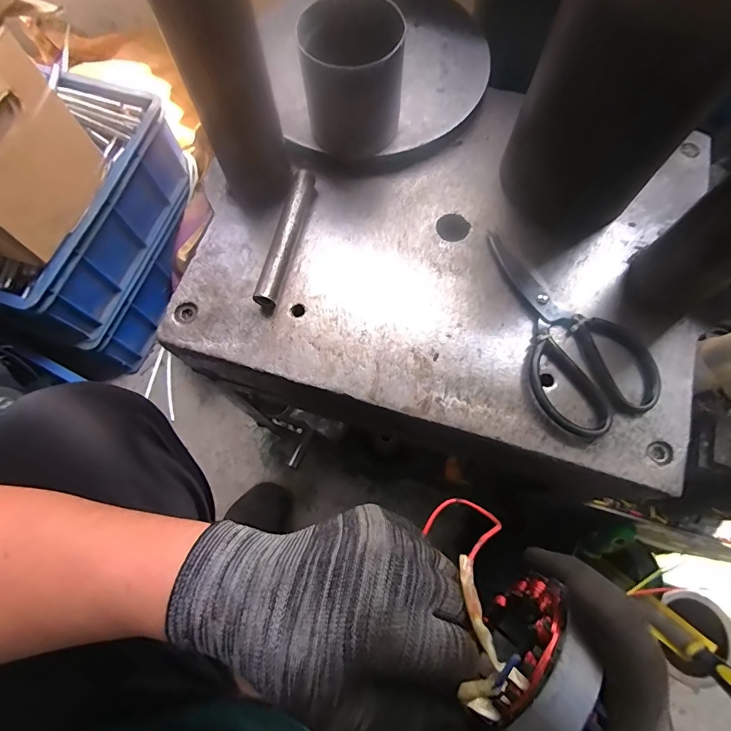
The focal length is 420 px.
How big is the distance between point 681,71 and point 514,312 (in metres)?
0.190

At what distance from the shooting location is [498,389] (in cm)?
35.5

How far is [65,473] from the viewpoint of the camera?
0.986 feet

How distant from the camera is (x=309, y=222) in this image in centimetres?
40.8

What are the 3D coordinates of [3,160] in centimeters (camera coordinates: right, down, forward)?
(-41.0, -23.2, 47.5)

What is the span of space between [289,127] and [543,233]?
270mm

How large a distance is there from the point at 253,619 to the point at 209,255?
1.026ft

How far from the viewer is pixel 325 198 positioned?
16.50 inches

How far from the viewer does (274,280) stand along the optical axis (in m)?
0.369

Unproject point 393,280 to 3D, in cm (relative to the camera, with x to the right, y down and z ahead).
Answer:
(2.6, -7.8, 38.8)

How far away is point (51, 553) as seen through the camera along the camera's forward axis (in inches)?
8.76

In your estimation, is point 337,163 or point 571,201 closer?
point 571,201

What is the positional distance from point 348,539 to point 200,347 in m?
0.231

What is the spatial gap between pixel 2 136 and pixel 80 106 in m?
0.229

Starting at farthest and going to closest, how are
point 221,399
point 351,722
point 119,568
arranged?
point 221,399 > point 119,568 > point 351,722

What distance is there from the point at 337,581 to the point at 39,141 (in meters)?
0.613

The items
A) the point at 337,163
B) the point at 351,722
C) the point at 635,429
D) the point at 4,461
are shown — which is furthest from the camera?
the point at 337,163

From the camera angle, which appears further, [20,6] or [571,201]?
[20,6]

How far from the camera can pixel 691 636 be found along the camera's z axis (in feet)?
1.580

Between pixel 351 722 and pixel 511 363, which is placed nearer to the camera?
pixel 351 722

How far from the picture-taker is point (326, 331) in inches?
14.68

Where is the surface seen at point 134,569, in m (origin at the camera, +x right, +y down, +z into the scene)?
(-0.121, 0.107, 0.219)

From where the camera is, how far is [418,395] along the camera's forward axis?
354 millimetres
